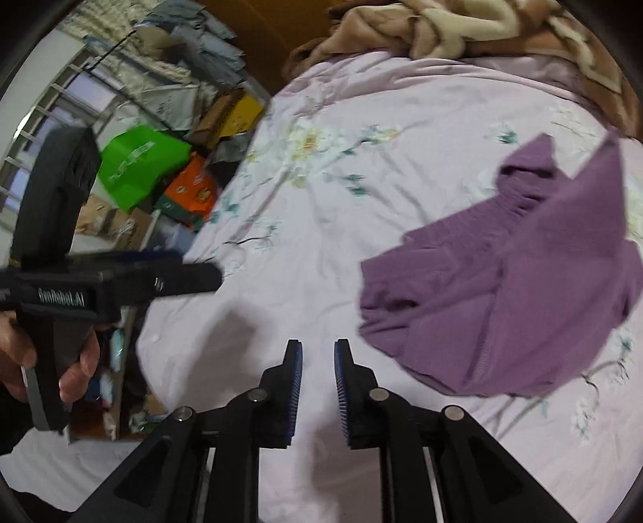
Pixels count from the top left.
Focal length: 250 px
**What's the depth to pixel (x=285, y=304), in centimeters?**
Looks like 36.0cm.

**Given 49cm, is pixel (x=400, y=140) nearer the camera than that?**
Yes.

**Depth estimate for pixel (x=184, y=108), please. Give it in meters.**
It's about 0.876m away.

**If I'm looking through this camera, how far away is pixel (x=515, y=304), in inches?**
It's roughly 7.8in from the lens.

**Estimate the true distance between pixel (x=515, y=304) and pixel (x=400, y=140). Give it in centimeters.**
They're about 31.2cm apart.

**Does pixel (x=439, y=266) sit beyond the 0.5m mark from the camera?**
No.

